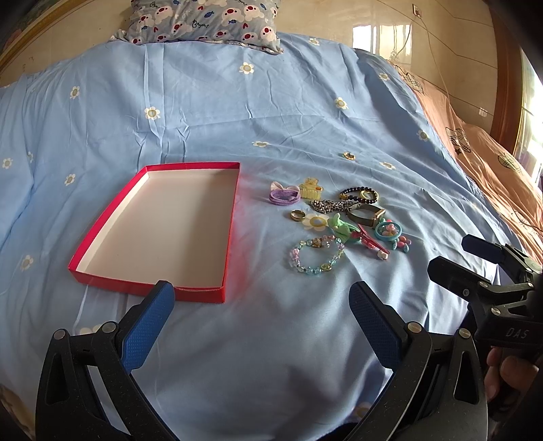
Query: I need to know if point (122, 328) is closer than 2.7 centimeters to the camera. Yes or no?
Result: no
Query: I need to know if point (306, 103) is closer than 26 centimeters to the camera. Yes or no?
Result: no
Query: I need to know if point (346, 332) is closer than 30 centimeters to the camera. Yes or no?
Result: yes
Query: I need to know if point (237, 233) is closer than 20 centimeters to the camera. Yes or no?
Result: no
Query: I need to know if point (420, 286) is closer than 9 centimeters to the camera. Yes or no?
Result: no
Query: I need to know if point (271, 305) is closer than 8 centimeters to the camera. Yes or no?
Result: no
